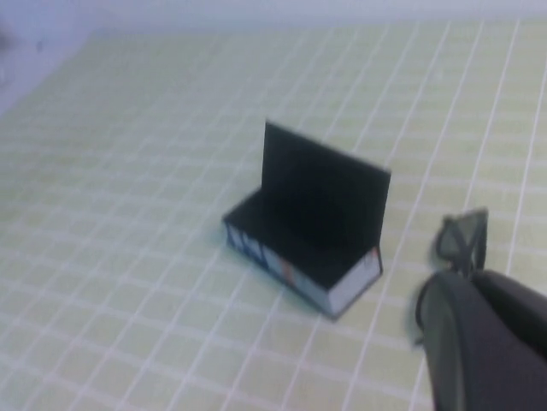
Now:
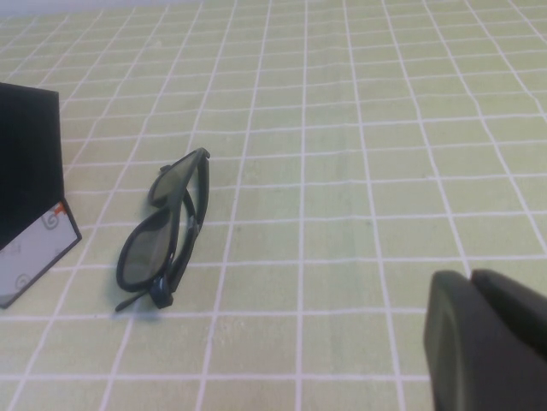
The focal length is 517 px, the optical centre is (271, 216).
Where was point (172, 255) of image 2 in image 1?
hidden
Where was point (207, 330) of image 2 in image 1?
hidden
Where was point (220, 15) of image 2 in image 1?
[500, 40]
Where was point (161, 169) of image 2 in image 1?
[444, 218]
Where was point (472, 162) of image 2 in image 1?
out of view
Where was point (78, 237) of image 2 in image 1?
[380, 272]
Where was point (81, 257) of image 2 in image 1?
[384, 290]
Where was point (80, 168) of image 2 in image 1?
hidden
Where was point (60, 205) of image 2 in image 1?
[374, 253]
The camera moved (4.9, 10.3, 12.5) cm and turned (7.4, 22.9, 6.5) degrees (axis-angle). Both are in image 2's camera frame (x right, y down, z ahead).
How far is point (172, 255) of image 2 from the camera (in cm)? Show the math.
Match in image 1: hidden, so can't triangulate
Depth by eye ~ 30.8 cm
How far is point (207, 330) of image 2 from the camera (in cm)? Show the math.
Match in image 1: hidden, so can't triangulate
Depth by eye ~ 29.5 cm
